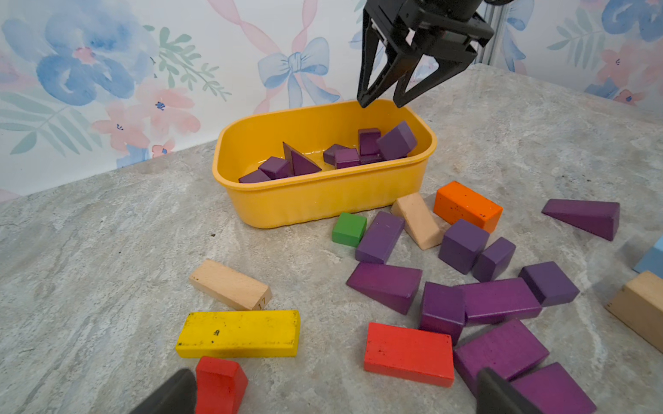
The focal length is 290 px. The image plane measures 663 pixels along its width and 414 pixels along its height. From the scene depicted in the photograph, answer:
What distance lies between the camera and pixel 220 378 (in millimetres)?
187

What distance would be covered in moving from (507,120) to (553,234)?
0.254 meters

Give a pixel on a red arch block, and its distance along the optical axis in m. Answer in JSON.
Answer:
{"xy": [216, 398], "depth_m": 0.187}

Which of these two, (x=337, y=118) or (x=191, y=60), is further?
(x=191, y=60)

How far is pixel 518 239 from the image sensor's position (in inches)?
11.36

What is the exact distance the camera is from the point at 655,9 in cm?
47.6

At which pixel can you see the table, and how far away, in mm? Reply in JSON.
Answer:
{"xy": [64, 265], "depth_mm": 307}

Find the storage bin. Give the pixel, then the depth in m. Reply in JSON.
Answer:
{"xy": [322, 198], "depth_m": 0.301}

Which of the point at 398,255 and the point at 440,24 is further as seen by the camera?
the point at 398,255

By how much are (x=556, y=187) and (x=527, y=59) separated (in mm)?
478

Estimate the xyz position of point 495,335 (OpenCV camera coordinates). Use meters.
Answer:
(0.119, 0.088, 0.205)

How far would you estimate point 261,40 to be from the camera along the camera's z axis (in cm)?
49.5

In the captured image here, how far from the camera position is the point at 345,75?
60.0 cm

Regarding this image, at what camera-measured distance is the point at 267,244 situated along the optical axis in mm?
307

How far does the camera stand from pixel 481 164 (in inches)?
15.26

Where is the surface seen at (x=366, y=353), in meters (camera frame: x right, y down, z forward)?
(0.025, 0.097, 0.202)

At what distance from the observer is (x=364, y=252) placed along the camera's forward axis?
0.271m

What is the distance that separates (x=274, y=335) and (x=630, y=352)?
0.857ft

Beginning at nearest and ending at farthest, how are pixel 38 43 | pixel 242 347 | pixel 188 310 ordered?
1. pixel 242 347
2. pixel 188 310
3. pixel 38 43

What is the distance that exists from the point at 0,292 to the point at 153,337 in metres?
0.184
